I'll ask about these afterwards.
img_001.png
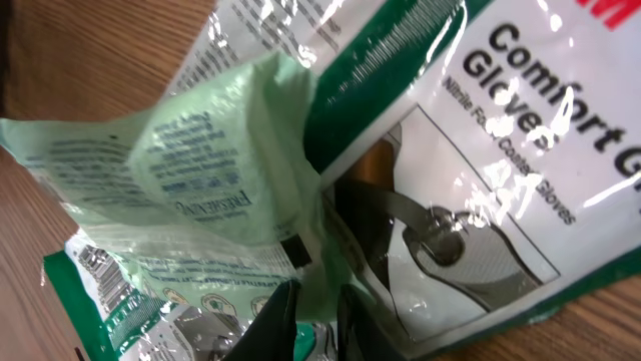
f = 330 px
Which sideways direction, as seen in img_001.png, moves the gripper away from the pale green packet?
right
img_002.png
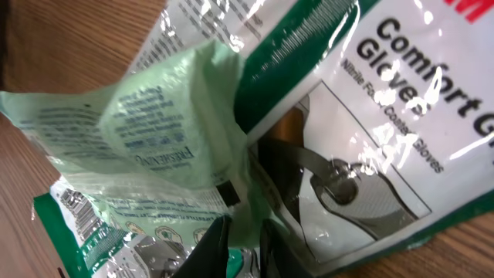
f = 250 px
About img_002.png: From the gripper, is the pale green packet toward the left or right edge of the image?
left
